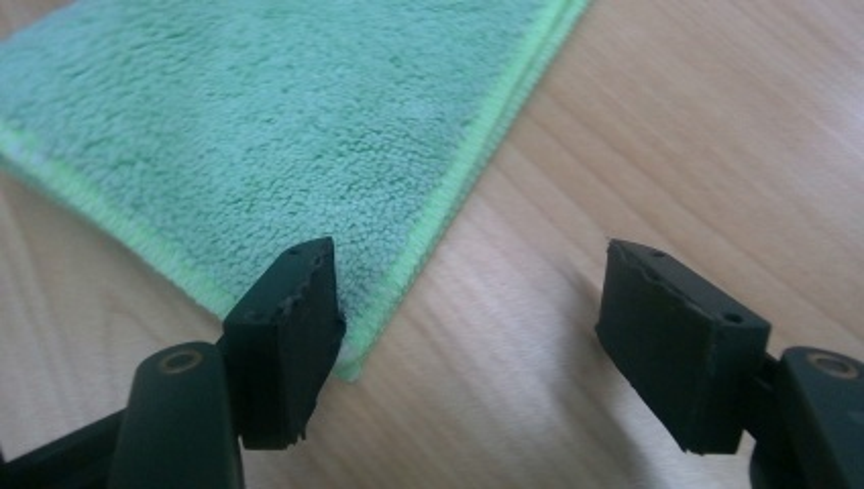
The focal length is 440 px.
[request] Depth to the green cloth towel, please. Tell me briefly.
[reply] Close to 4.9 inches.
